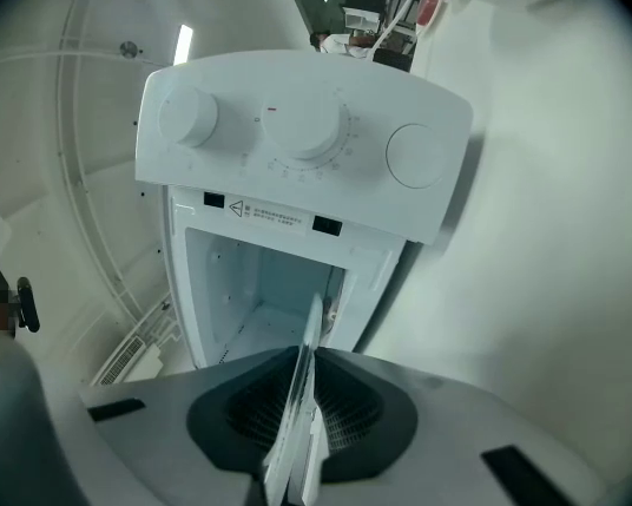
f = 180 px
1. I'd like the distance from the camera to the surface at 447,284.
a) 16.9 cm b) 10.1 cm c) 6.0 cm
b)
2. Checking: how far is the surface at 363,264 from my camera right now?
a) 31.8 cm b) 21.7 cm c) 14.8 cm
c)
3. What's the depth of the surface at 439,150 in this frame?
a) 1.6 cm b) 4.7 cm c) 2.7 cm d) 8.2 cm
d)
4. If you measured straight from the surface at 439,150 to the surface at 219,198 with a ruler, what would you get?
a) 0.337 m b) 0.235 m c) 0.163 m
c)
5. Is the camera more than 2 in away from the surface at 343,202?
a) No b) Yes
b)
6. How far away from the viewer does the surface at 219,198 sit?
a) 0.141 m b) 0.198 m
a)
